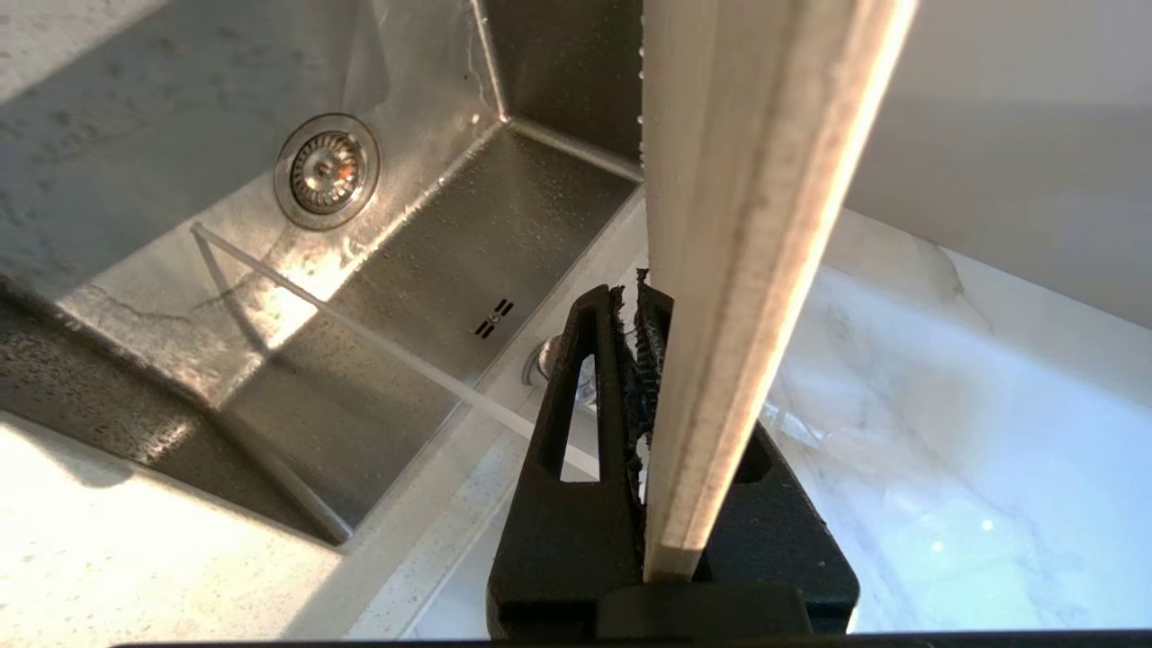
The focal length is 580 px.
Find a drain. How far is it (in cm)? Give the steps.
Pixel: (329, 156)
Opposite edges: (327, 114), (327, 229)
Size in pixels = 229 - 114 = 115 px
Actual size ~ 11.2 cm
Distance = focal length * actual size / size in pixels = 580 * 11.2 / 115 = 56.5 cm
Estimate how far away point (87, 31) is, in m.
0.190
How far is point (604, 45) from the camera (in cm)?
57.0
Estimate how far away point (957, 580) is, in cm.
53.7
